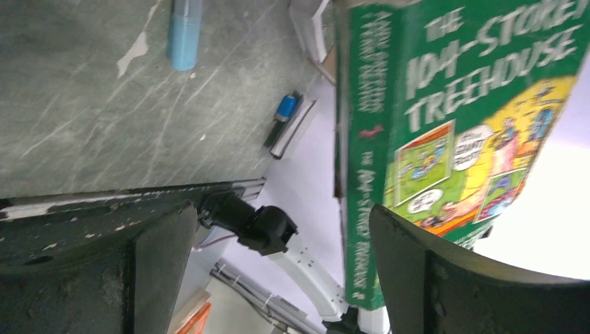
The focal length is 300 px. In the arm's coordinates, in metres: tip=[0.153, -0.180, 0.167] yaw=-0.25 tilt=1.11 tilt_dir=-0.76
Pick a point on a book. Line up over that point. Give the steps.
Book: at (458, 69)
Spot straight below the gripper: (38, 60)
Gap right in the picture ≈ 0.090 m
Gap up in the picture ≈ 0.027 m (as if seen from straight overhead; perspective puts the point's pixel below the landing spot)
Picture right, in the arm's axes = (cos(yaw), sin(yaw)) = (cos(-0.25), sin(-0.25)) = (0.969, -0.247)
Picture up, in the arm's axes = (-sin(yaw), cos(yaw)) = (0.247, 0.969)
Move = gap right * picture right + gap up * picture up = 0.090 * (0.969, -0.247) + 0.027 * (0.247, 0.969) = (0.094, 0.004) m
Target = tip + move = (0.153, -0.180) + (0.094, 0.004) = (0.247, -0.176) m
Distance to move = sqrt(0.094^2 + 0.004^2) = 0.094 m
Lined up already (within 0.02 m)? 0.094 >= 0.02, so no
